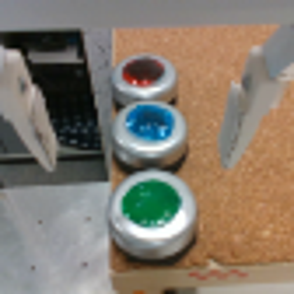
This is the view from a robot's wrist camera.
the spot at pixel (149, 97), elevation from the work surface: 33 mm
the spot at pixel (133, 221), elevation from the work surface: 37 mm
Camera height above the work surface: 273 mm
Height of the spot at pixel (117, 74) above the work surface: 38 mm
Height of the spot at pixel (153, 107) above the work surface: 44 mm
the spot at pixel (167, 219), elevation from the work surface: 39 mm
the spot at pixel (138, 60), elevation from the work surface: 40 mm
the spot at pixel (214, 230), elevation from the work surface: 0 mm
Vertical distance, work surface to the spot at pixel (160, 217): 40 mm
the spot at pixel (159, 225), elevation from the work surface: 37 mm
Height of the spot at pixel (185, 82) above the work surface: 0 mm
